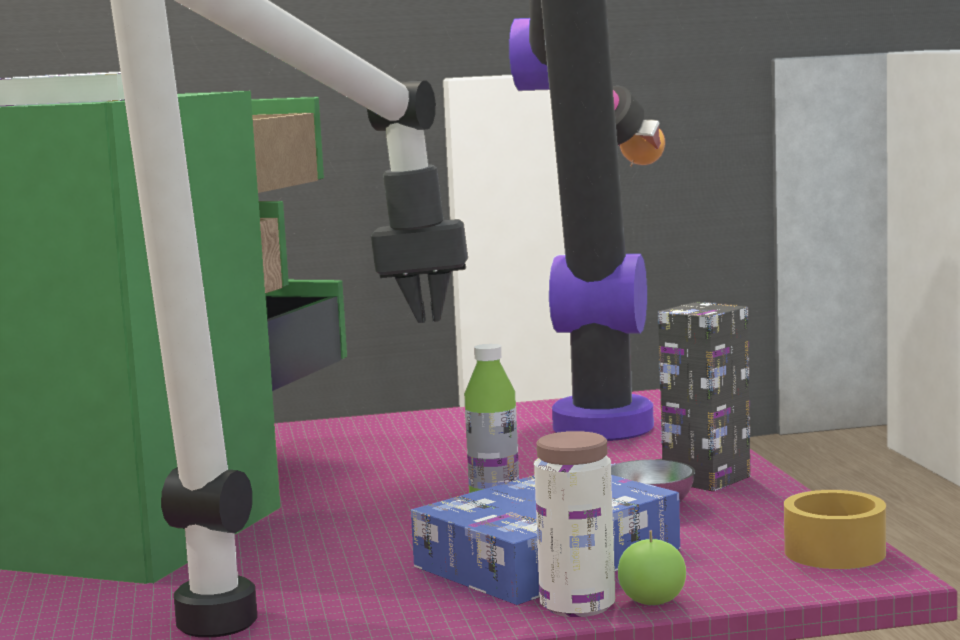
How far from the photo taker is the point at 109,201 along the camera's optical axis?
4.656ft

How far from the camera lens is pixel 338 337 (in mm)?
1879

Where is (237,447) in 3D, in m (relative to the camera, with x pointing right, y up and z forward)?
(-0.254, -0.134, 1.622)

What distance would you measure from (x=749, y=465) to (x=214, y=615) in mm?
678

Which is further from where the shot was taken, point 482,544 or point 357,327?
point 357,327

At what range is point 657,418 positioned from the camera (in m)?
2.033

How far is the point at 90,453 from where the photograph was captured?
147.8 cm

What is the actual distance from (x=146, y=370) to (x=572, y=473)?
16.91 inches

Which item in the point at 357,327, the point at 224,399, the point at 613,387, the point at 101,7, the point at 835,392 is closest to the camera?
the point at 224,399

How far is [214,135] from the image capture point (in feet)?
5.142

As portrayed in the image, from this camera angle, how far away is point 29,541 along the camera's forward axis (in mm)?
1525

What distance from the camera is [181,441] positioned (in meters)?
1.315

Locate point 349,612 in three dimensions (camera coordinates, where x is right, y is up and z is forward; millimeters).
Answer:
(-116, -261, 1380)

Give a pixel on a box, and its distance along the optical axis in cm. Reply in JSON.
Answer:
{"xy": [706, 391], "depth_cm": 167.8}

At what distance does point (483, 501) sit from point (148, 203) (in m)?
0.452

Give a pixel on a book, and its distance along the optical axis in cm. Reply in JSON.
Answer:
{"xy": [61, 89], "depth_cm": 147.0}

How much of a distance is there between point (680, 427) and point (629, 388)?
256mm

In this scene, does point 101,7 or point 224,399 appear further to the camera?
point 101,7

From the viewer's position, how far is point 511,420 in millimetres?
1687
